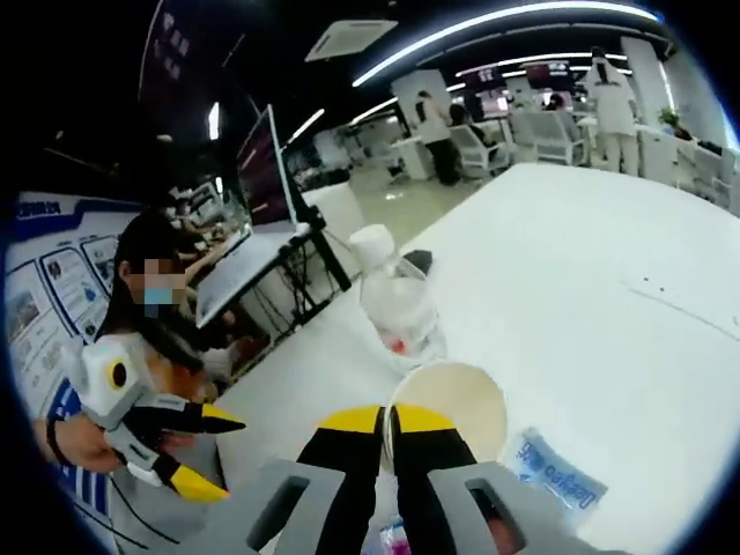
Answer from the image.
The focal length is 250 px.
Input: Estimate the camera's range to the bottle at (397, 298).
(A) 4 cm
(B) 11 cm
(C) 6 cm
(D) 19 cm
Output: D
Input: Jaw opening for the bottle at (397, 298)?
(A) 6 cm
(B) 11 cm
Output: A
